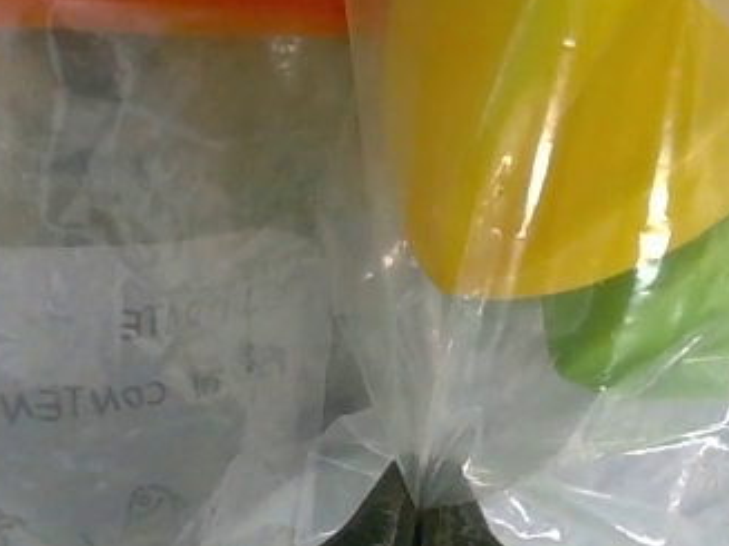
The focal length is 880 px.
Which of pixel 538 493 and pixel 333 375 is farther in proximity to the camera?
pixel 538 493

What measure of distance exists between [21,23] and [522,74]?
0.07m

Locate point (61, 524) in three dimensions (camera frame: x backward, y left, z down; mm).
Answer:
(-149, 51, 42)

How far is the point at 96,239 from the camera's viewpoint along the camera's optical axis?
0.458 feet

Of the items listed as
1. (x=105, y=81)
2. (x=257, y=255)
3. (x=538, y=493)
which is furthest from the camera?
(x=538, y=493)

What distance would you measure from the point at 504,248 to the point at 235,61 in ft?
0.18

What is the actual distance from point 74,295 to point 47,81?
3.1 centimetres

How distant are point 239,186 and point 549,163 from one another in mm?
52

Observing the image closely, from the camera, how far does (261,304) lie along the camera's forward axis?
0.16m

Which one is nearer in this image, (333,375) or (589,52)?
(589,52)

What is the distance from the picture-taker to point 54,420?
14.4 cm

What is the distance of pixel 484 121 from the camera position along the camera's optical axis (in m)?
0.15

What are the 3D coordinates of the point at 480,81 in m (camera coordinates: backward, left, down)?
(-0.146, -0.019, -0.031)

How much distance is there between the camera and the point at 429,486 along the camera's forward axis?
0.12 metres

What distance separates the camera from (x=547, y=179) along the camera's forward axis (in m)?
0.15

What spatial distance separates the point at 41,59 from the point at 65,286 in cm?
3.3

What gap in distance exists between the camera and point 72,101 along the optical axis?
5.21 inches

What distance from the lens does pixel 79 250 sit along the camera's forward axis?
13.8 centimetres

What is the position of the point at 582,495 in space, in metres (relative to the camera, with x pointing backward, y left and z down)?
(-0.204, -0.053, 0.054)

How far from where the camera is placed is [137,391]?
0.493 ft

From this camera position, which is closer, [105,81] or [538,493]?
[105,81]

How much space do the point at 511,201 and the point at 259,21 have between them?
5.0 centimetres

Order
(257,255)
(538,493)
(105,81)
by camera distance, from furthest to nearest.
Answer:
(538,493)
(257,255)
(105,81)
